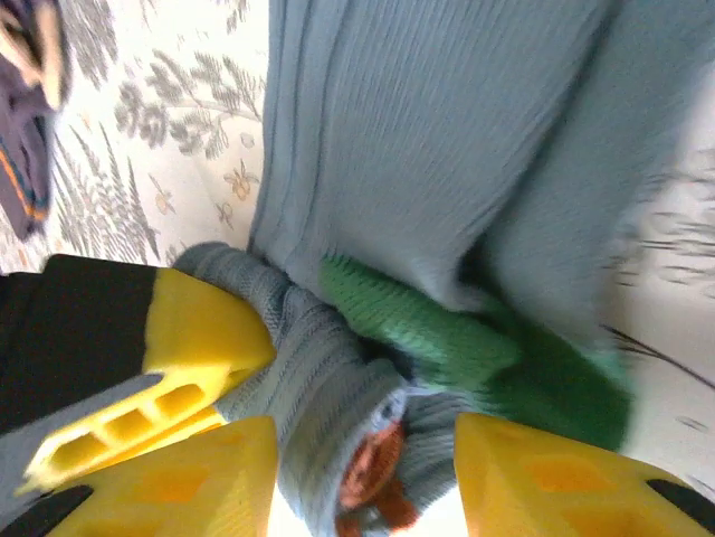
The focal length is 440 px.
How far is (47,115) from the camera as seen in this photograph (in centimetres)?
25.4

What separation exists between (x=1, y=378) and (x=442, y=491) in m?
0.104

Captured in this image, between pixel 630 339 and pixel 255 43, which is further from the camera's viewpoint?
pixel 255 43

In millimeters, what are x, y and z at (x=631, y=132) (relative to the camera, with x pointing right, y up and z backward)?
(45, 23, -72)

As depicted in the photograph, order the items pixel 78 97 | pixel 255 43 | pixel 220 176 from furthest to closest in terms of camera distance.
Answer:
pixel 78 97
pixel 220 176
pixel 255 43

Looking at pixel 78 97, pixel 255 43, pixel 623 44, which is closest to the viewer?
pixel 623 44

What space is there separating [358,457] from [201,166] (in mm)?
117

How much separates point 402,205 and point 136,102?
14.1cm

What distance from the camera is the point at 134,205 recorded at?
0.212 metres

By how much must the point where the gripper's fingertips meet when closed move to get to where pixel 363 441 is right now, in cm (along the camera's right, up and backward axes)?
(-0.1, -0.4, -0.6)

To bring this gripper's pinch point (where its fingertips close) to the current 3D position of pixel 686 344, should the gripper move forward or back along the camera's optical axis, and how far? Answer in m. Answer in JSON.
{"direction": "back", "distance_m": 0.017}

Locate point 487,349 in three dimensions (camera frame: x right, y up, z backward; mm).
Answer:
(26, -17, -91)

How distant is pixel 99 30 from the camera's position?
180 mm

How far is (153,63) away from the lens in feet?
0.529

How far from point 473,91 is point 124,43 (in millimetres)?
154

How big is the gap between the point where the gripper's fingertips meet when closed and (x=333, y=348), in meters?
0.023

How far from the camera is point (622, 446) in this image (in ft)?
0.291

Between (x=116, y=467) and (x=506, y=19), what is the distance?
10.1 cm

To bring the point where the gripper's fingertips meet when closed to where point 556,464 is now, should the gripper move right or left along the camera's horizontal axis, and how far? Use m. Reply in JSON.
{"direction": "right", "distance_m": 0.031}

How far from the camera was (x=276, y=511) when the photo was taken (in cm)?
21.6

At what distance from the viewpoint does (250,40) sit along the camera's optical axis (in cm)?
12.4

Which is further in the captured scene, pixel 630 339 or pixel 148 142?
pixel 148 142

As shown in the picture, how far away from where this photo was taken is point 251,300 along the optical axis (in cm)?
12.9

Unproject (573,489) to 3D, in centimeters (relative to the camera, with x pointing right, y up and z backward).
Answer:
(3.2, -3.3, -6.5)

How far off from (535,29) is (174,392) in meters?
0.115

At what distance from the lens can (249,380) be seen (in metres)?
0.119

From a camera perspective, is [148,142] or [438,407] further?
[148,142]
